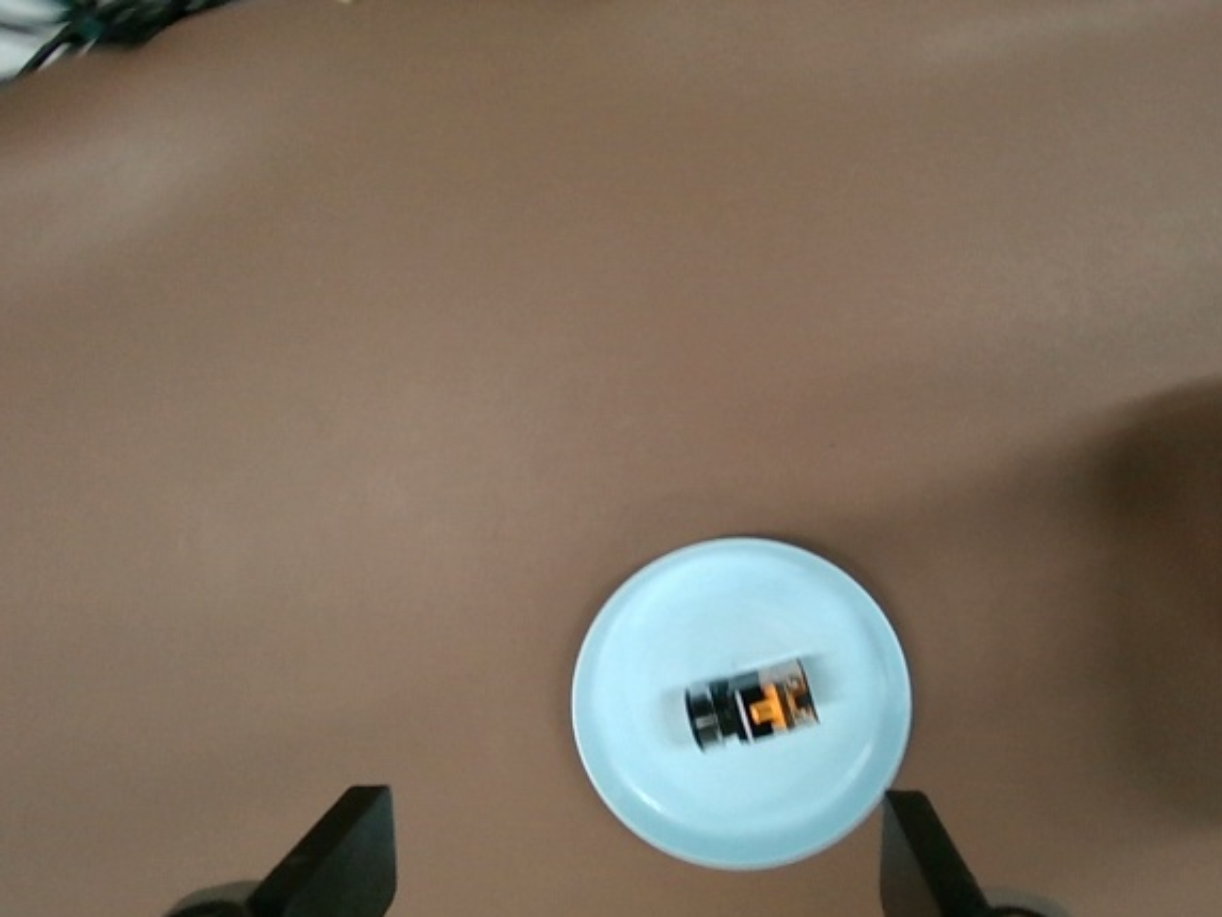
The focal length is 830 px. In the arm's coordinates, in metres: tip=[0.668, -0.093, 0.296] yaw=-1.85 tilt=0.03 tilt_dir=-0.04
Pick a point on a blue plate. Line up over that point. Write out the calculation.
Blue plate: pixel (723, 608)
Where the gripper would land: (676, 602)
Error right in the image: about 0.026 m
Error up in the image: about -0.004 m
Image right, in the arm's axes = (cos(yaw), sin(yaw)) = (cos(-1.85), sin(-1.85)) = (-0.276, -0.961)
Image up, in the arm's axes = (-sin(yaw), cos(yaw)) = (0.961, -0.276)
Move = error right * image right + error up * image up = 0.026 * (-0.276, -0.961) + (-0.004) * (0.961, -0.276) = (-0.011, -0.024) m
Target = tip + move = (0.668, -0.093) + (-0.011, -0.024) = (0.657, -0.117) m
Distance to move = sqrt((-0.011)^2 + (-0.024)^2) = 0.026 m
Lined up before moving (within 0.02 m)? 0.026 >= 0.02, so no
